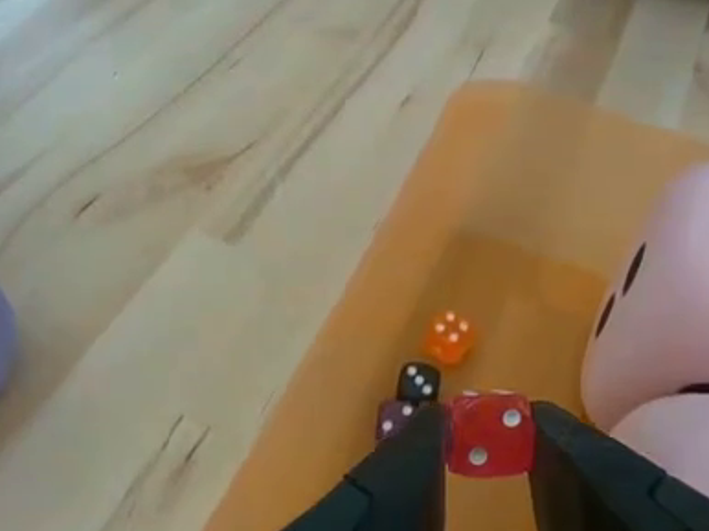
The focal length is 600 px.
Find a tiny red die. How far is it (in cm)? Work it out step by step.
Position in the image: (493, 429)
Opposite edges: (490, 394), (490, 476)
Apparent span = 476 − 394 = 82 px
True span ≈ 1.4 cm
Depth = focal length × true span / apparent span = 600 × 1.4 / 82 = 10.2 cm
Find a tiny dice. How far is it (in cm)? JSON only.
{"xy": [419, 379], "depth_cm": 19.9}
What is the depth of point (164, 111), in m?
0.280
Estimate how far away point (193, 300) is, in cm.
22.7
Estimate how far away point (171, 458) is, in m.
0.194
